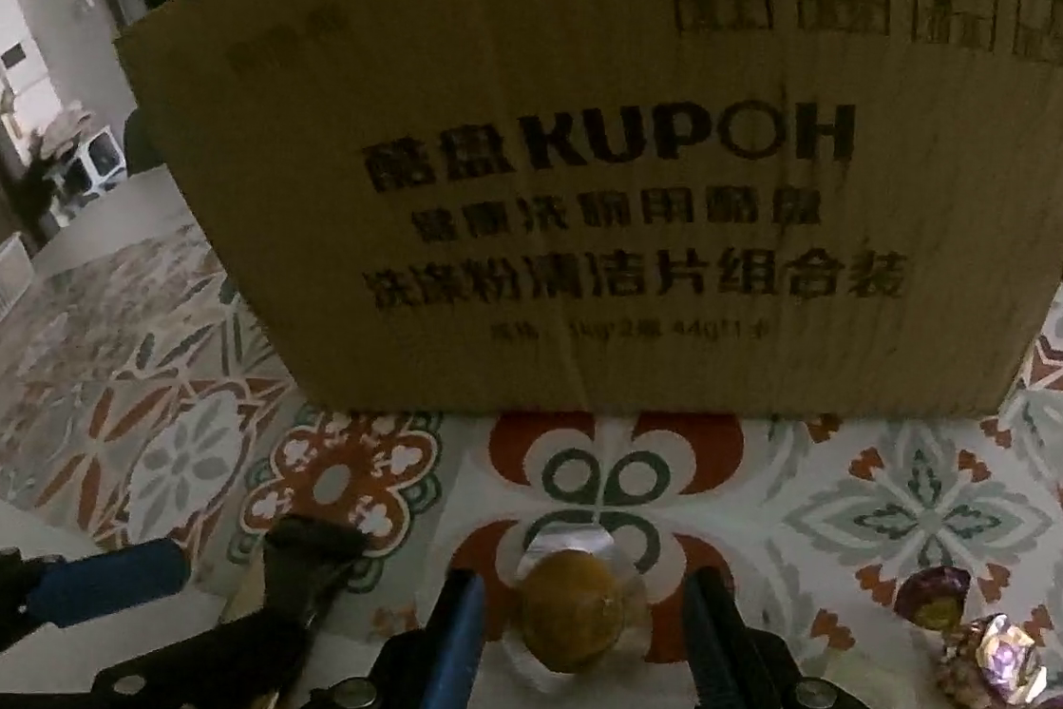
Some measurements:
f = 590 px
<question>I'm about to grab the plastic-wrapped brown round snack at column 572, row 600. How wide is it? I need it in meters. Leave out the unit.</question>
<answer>0.026</answer>
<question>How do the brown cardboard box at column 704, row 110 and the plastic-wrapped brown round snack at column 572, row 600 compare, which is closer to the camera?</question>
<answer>brown cardboard box</answer>
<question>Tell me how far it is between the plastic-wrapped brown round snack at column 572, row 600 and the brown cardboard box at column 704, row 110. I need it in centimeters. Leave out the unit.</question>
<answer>10.5</answer>
